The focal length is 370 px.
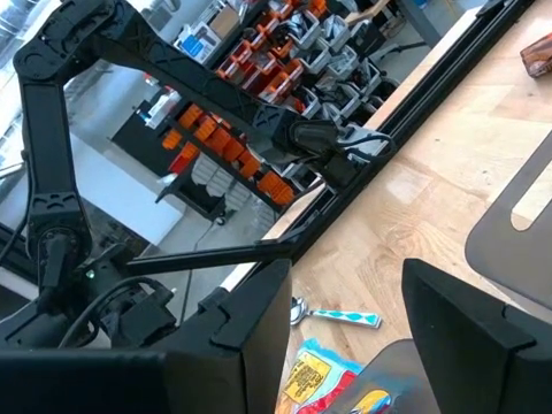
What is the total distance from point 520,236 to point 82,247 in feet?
1.320

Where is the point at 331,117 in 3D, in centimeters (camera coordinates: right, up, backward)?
(32.1, 50.8, -210.1)

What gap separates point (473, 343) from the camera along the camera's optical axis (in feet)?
0.215

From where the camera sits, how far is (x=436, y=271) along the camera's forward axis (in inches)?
3.54

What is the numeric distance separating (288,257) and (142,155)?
147.17 inches

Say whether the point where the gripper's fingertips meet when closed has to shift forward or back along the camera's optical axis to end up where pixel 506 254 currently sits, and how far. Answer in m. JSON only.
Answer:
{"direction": "forward", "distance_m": 0.100}

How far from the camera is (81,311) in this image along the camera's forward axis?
41.1cm

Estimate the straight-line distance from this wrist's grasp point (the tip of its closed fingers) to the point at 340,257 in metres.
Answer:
0.366

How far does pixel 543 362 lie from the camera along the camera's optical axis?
1.90 inches

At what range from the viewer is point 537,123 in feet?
1.095

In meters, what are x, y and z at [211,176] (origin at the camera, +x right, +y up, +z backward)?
(-0.446, 0.213, -2.646)

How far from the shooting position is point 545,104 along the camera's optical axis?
34.2 cm

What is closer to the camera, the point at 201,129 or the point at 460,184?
the point at 460,184

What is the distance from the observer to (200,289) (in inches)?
136.91

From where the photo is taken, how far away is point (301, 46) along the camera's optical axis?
196.6 centimetres

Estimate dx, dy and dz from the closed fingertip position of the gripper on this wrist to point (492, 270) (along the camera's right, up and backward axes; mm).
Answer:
(103, -17, -93)

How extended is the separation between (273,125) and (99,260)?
259 mm

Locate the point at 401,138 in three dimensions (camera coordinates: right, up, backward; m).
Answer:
(0.181, 0.098, -0.518)

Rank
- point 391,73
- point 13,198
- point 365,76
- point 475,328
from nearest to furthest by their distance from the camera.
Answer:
point 475,328, point 365,76, point 391,73, point 13,198

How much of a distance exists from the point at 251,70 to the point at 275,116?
1705 millimetres

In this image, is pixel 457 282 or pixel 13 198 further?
pixel 13 198

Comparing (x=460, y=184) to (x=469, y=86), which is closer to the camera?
(x=460, y=184)

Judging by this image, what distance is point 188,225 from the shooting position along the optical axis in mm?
4869

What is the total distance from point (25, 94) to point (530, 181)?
1.529ft

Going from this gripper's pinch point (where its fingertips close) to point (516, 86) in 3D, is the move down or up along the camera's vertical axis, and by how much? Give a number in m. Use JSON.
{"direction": "up", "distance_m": 0.156}

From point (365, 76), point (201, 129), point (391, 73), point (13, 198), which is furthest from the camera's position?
point (13, 198)

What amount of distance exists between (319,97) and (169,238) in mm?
3398
